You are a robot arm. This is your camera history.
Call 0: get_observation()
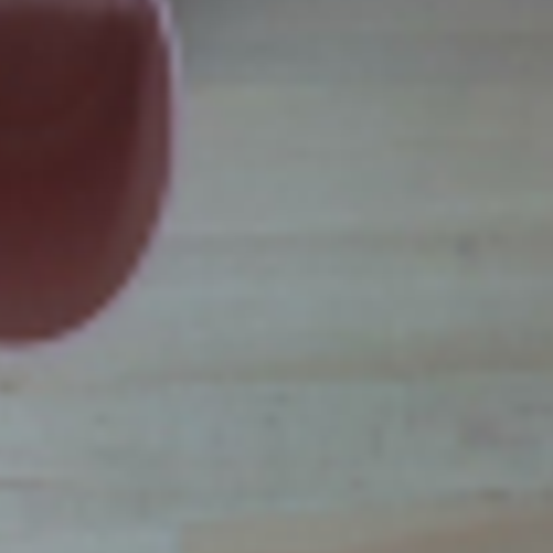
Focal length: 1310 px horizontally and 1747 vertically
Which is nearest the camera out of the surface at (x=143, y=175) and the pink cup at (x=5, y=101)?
the surface at (x=143, y=175)
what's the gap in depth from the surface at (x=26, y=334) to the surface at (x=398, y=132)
11.4 cm
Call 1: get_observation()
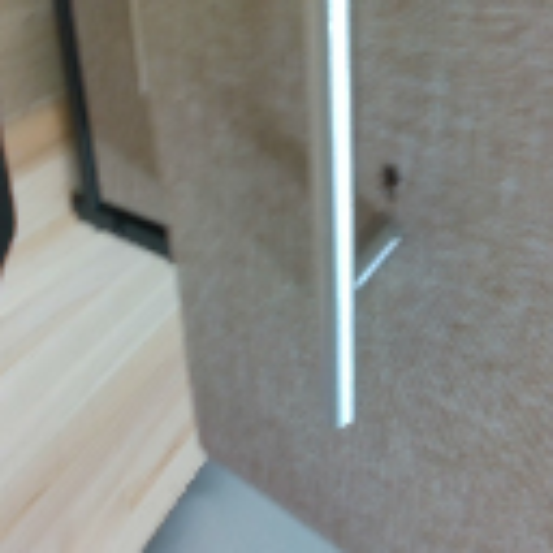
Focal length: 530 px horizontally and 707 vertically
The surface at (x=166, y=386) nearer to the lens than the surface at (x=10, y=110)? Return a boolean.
false
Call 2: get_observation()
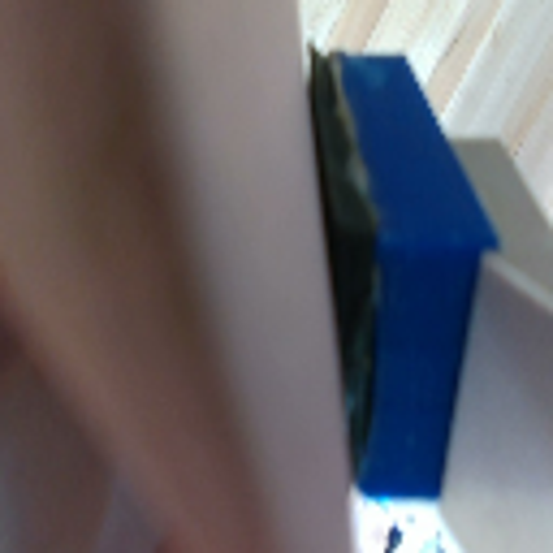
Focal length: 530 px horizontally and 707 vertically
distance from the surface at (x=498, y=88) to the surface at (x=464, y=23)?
6.7 cm
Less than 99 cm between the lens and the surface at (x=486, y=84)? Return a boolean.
true
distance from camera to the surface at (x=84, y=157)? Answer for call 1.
44.3 cm
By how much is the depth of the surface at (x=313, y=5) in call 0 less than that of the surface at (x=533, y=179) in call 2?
19.2 cm
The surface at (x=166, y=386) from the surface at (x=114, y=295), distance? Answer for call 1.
13.0 cm
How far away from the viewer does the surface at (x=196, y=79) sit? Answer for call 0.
40.5 cm
